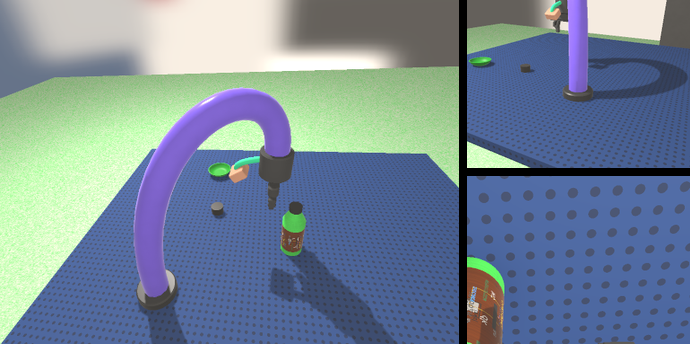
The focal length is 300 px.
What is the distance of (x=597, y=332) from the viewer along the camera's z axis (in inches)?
10.38

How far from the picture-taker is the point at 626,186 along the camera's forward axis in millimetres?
207

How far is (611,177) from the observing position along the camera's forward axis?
0.663 ft

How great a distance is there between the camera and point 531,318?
24.4 cm

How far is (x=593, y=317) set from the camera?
25.4cm

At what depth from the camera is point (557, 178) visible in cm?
19.5
